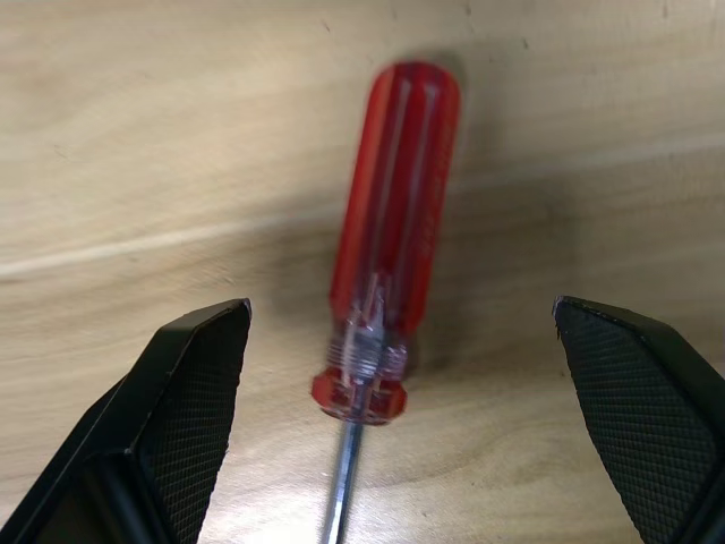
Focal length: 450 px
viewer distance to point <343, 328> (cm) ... 10.9
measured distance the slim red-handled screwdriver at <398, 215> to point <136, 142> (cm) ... 8.2
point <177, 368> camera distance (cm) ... 6.7
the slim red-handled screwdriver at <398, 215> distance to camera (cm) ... 10.7
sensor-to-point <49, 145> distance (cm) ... 13.1
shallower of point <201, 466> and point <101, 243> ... point <201, 466>
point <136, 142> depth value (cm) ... 13.0
